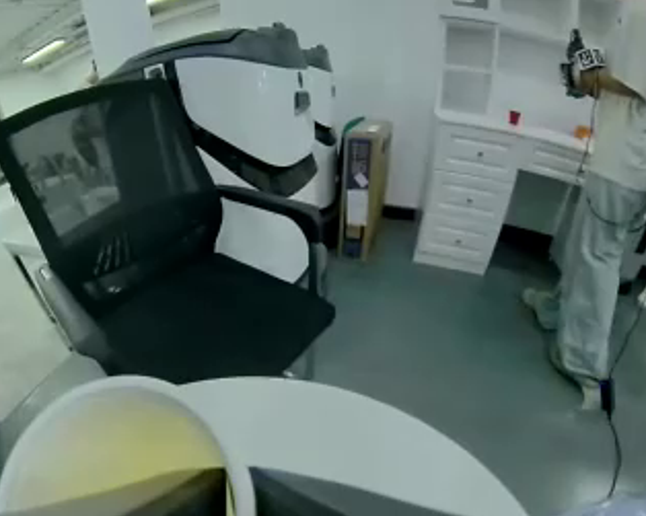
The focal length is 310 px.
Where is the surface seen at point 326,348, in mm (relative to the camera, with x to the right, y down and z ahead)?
(20, 348, 1187)

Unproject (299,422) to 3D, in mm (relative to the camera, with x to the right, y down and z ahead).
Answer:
(-15, 144, 250)

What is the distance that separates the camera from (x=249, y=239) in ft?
3.082

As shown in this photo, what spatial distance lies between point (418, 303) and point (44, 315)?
2.278 meters

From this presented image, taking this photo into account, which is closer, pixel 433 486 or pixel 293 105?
pixel 433 486

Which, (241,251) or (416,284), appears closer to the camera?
(241,251)

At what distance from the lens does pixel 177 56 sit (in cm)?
72.8

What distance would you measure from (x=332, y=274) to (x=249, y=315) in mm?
942

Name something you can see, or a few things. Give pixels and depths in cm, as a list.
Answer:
- table (385, 451): 23.2 cm
- black office chair (159, 255): 74.4 cm

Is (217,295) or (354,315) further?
(354,315)

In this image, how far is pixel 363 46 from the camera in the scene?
1.746 meters

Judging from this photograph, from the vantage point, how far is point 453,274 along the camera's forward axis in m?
1.700

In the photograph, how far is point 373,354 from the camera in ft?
3.874

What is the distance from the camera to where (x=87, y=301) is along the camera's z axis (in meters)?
0.581

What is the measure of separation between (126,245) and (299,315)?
0.452 metres

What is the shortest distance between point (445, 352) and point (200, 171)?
3.620 ft

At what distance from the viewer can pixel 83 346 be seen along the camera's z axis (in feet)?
1.084

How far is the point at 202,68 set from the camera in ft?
2.420
